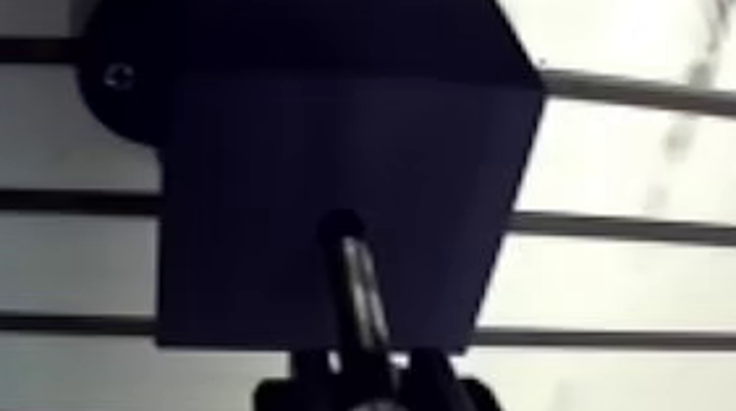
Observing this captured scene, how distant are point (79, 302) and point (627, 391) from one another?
0.675 ft

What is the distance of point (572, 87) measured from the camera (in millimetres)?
287

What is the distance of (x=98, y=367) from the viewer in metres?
0.325

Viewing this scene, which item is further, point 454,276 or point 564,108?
point 564,108

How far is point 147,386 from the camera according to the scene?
1.093 ft

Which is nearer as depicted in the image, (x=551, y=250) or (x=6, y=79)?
(x=6, y=79)

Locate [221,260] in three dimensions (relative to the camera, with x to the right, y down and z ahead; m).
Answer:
(-0.031, 0.012, 0.211)

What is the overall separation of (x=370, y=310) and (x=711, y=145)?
0.163 m

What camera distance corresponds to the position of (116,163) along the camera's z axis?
10.86 inches

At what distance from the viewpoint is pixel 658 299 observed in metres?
0.343

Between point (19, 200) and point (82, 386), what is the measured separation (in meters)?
0.079

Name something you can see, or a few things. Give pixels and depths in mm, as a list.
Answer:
- dark rectangular block (331, 74): 189 mm
- screw (116, 74): 243 mm
- slim metal bolt (352, 294): 189 mm

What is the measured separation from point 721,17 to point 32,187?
0.667ft

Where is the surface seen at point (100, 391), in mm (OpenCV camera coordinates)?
(-91, 64, 331)

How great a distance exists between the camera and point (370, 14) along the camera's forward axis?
211 millimetres

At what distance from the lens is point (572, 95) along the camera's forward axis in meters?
0.286

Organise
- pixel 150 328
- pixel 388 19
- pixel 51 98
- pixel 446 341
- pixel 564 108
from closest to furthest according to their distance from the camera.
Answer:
1. pixel 388 19
2. pixel 446 341
3. pixel 51 98
4. pixel 564 108
5. pixel 150 328

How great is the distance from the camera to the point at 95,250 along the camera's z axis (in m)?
0.293
